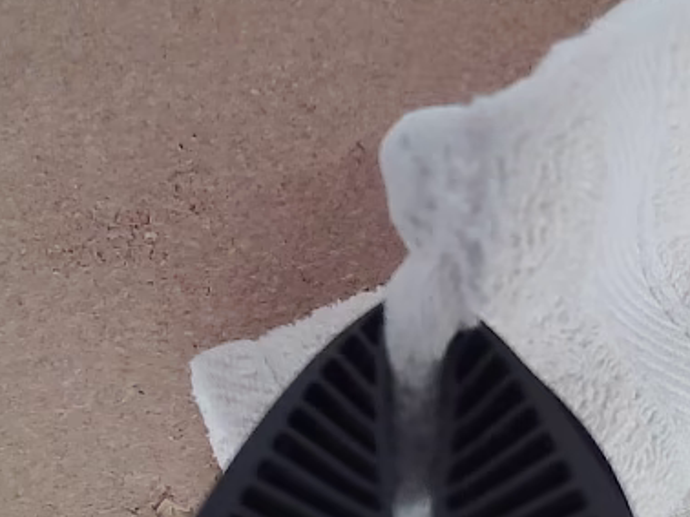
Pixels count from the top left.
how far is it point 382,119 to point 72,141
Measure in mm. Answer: 82
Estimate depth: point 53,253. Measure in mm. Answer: 245
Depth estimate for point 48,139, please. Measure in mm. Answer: 253
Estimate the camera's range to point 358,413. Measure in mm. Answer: 102
